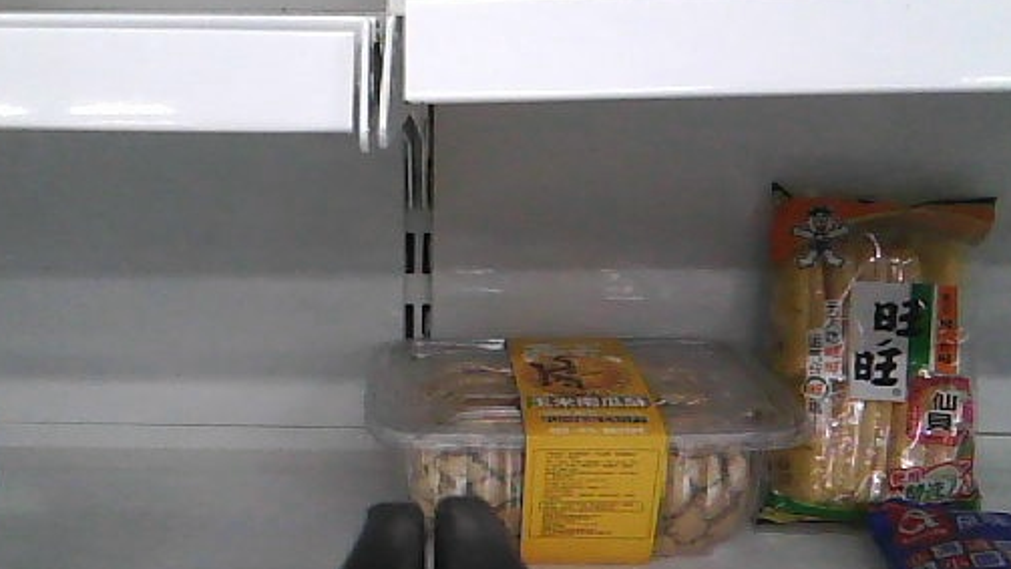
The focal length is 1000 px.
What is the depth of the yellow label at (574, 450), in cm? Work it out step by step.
Actual span ≈ 7.2 cm
Endpoints: (525, 454), (666, 445)
Apparent span = √((666 - 525)² + (454 - 445)²) = 141 px
Distance from the camera = focal length × actual span / apparent span = 1000 × 7.2 / 141 = 51.1 cm
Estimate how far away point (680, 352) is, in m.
0.631
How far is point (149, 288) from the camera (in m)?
0.669
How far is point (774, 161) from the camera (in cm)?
63.0
